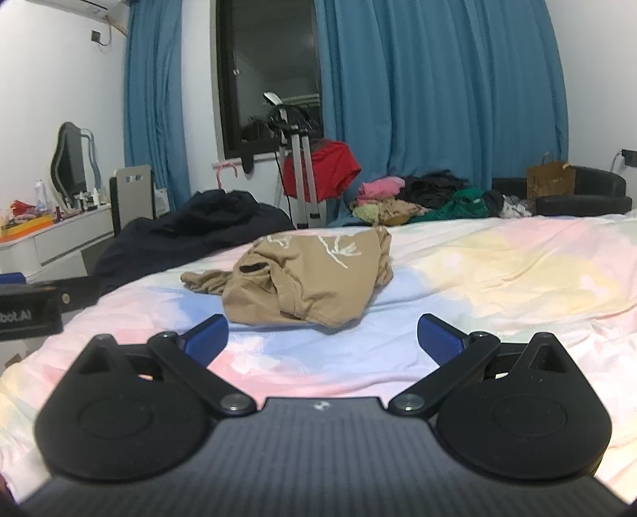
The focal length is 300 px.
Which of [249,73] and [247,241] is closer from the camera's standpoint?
[247,241]

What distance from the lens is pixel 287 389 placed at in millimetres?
273

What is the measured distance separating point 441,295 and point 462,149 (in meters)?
1.452

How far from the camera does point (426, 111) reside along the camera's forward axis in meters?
1.509

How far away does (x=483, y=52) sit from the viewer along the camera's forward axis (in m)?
1.337

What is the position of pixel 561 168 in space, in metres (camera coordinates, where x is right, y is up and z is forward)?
(1.335, 0.447, 1.217)

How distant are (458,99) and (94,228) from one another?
2.066 meters

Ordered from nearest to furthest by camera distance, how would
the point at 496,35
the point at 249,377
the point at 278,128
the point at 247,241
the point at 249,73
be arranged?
the point at 249,377
the point at 247,241
the point at 278,128
the point at 496,35
the point at 249,73

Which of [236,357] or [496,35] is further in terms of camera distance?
[496,35]

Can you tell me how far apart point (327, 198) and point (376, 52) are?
3.033ft

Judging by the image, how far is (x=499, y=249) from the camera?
0.529m

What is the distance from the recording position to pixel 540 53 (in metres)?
1.259

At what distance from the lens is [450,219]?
126.0 cm

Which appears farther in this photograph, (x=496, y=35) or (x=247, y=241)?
(x=496, y=35)

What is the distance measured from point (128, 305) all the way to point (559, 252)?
85.8 centimetres

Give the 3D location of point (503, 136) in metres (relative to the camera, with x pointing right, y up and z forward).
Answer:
(1.126, 0.693, 1.504)

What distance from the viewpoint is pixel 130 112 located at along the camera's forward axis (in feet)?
5.343

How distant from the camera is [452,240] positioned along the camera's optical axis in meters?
0.559

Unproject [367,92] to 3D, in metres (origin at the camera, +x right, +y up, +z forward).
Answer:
(0.247, 0.869, 1.489)

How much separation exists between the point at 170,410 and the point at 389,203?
1466 mm

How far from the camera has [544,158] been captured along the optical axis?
4.931ft

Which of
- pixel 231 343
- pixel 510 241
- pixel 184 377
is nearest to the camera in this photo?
pixel 184 377

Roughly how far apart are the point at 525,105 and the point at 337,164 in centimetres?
135.3
